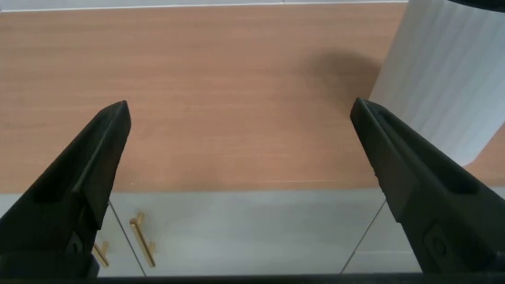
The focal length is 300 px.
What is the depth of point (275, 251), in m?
0.55
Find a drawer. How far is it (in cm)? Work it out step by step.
Pixel: (224, 233)
Endpoints: (126, 234), (364, 231)
Apparent size = √((364 − 126)² + (234 − 231)²) = 238 px
Physical size ≈ 40.2 cm
Distance from the camera = focal length × physical size ÷ apparent size = 300 × 40.2 ÷ 238 = 50.7 cm
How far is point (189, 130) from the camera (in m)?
0.44
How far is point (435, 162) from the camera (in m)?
0.09
